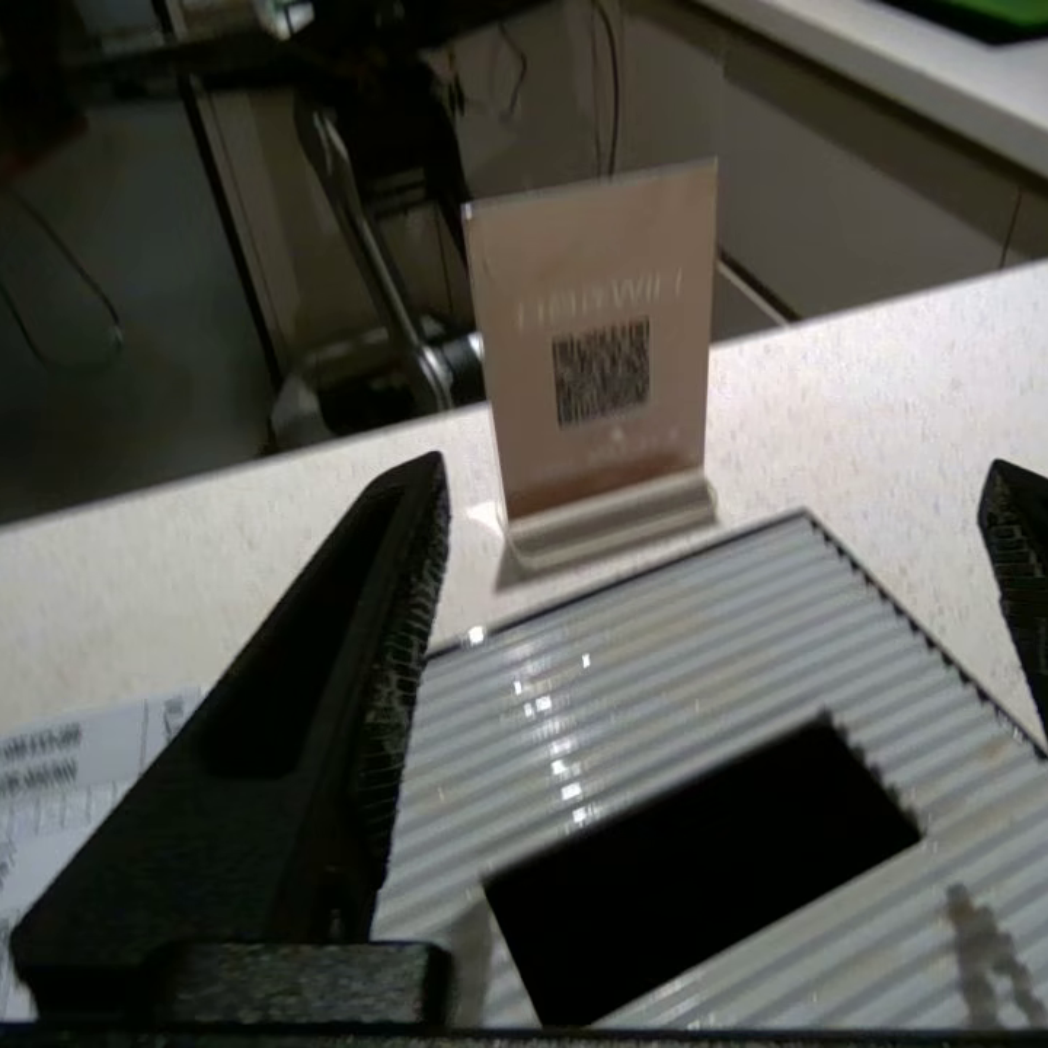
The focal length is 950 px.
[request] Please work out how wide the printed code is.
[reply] about 1.7 inches
